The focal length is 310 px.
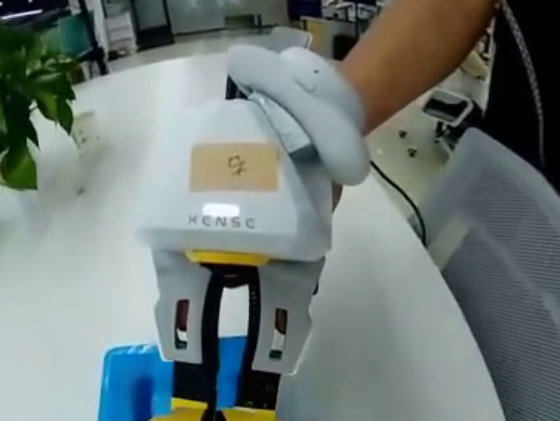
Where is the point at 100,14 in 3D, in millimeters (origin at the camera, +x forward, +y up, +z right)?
(4246, 3845, -2921)

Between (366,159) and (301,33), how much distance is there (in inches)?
40.40

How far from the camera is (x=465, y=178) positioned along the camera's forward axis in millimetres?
350

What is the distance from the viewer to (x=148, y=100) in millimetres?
848

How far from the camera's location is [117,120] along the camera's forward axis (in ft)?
2.366

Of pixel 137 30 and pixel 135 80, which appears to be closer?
pixel 135 80

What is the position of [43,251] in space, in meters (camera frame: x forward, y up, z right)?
(0.343, -0.045, -0.326)

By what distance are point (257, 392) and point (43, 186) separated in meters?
0.578

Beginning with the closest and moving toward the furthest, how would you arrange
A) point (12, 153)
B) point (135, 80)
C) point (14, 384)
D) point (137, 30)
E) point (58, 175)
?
point (14, 384), point (12, 153), point (58, 175), point (135, 80), point (137, 30)

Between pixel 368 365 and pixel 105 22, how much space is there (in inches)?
257.65

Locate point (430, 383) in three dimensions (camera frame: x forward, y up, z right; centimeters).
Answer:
(23.4, -14.6, 14.9)

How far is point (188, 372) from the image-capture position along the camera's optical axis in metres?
0.142

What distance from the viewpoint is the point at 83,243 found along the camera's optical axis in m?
0.356

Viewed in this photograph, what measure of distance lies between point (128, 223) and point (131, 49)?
616.3cm

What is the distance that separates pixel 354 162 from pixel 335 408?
21.1 cm

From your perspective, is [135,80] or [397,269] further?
[135,80]

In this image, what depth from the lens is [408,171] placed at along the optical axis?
1.970 meters

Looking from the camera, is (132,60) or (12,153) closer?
(12,153)

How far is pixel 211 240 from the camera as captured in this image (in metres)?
0.088

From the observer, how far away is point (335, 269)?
0.338 m

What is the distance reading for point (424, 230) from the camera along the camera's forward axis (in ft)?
1.256

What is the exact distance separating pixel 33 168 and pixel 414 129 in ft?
9.146

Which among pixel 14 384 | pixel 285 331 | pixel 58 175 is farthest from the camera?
pixel 58 175
